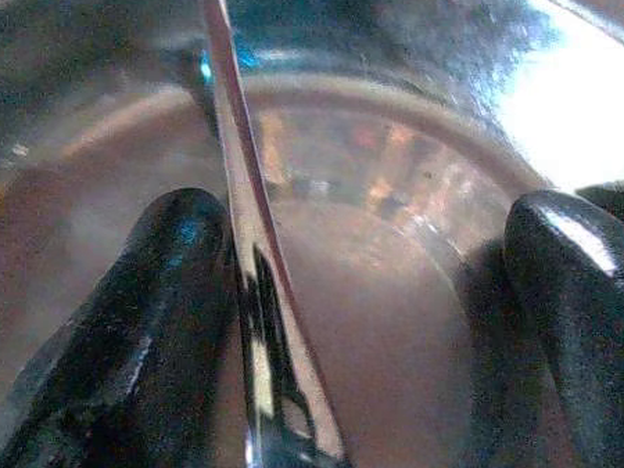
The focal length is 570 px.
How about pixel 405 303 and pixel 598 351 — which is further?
pixel 405 303

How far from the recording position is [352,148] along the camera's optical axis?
0.127 meters

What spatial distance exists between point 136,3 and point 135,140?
0.094 ft

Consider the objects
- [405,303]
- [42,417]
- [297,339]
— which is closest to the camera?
[42,417]

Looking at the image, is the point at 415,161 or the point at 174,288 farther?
the point at 415,161

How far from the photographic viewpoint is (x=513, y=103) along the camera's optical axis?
125 millimetres

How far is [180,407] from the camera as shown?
0.074 meters

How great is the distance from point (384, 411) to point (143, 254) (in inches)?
1.95

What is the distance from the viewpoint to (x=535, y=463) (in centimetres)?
9.5

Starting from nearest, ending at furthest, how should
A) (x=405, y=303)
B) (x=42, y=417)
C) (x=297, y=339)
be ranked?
(x=42, y=417), (x=297, y=339), (x=405, y=303)

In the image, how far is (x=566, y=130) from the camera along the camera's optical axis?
120 mm

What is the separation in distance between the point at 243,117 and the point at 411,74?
4.7 centimetres

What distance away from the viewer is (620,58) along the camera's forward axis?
0.110 meters

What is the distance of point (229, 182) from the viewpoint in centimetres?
10.0

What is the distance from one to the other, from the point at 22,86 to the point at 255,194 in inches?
2.12

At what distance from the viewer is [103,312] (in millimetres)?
68

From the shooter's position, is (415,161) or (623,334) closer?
(623,334)

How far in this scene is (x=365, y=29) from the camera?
0.129m

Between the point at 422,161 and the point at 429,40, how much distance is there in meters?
0.028

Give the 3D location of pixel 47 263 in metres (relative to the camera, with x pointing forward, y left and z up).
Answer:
(0.109, 0.049, -0.005)

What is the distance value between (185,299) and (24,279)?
4.9cm

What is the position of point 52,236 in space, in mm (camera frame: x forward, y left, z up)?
(111, 50, 0)

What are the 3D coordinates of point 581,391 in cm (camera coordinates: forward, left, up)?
(7.7, -3.7, -2.2)
